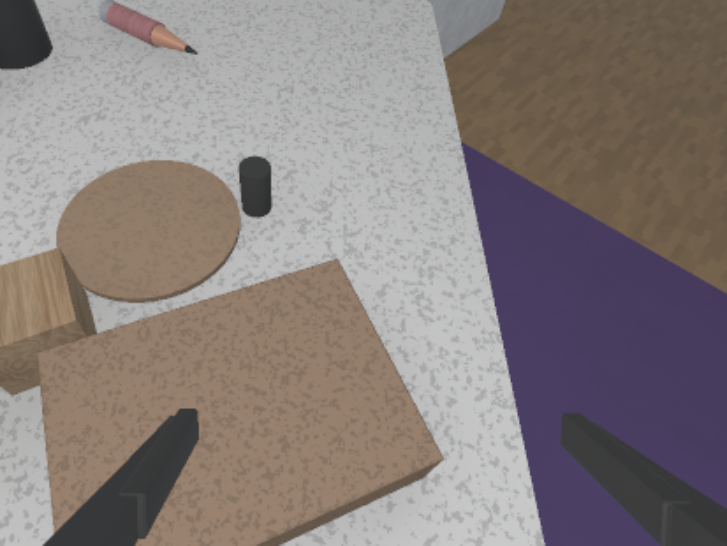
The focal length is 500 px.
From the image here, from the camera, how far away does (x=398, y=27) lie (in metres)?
0.40

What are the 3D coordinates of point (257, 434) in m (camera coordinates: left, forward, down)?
(0.039, 0.175, 0.057)

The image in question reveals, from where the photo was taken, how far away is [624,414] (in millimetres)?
238

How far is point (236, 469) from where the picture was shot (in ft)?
0.55

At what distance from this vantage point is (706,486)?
0.23 meters

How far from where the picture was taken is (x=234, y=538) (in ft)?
0.51

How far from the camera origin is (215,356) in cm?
18.8

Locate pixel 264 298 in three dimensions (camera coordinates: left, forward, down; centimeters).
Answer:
(4.3, 20.5, 1.1)

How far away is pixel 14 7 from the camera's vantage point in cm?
28.4

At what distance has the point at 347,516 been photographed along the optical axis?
0.20m
